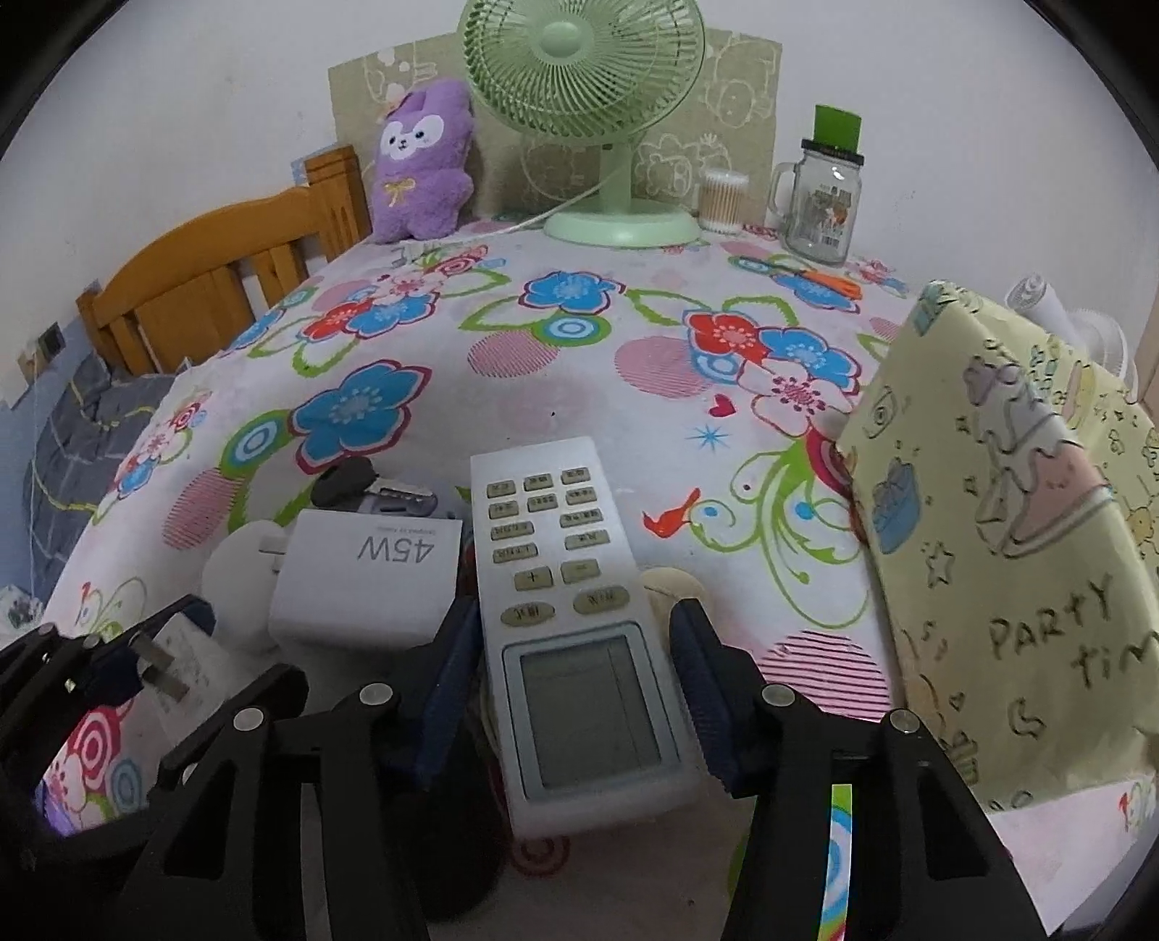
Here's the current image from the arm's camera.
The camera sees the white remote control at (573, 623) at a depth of 4 in.
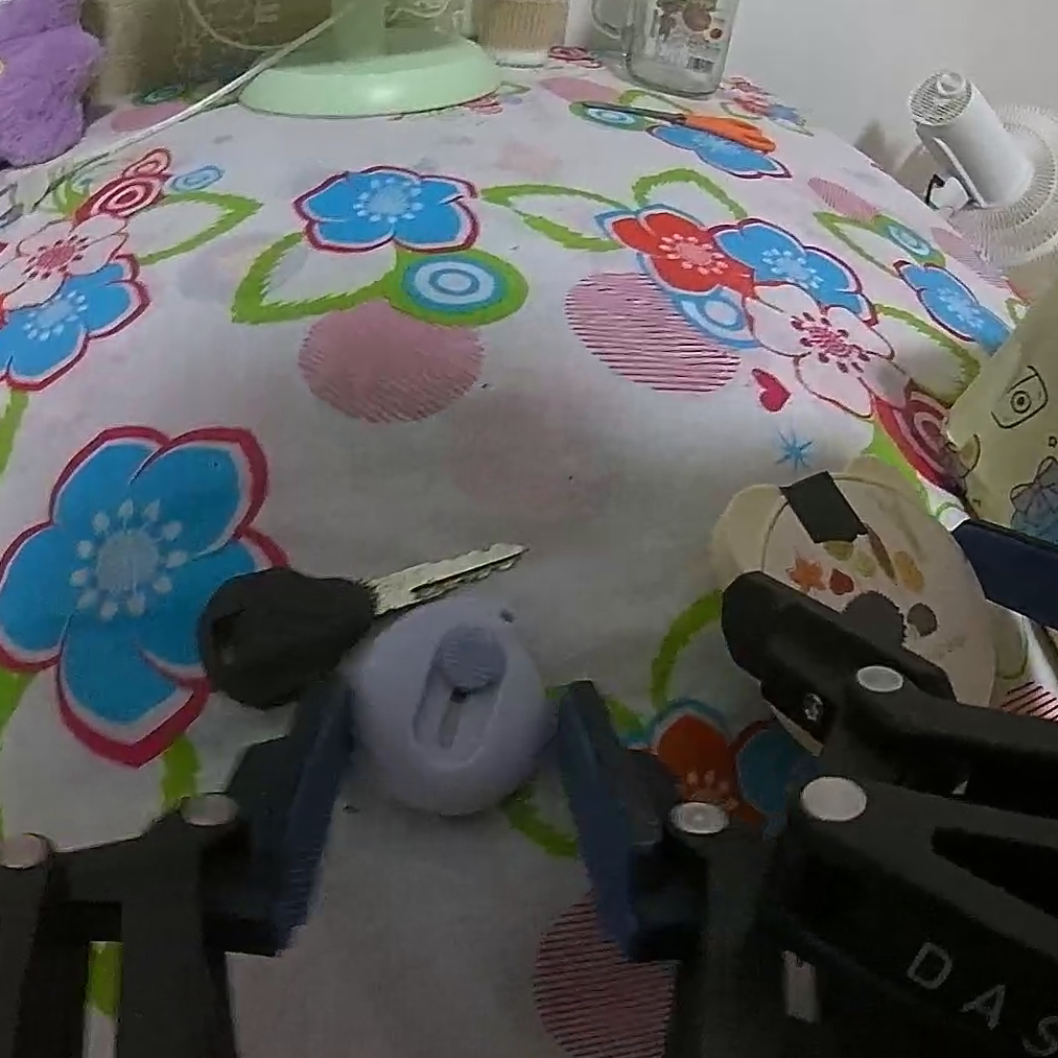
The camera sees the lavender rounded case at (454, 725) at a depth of 5 in.
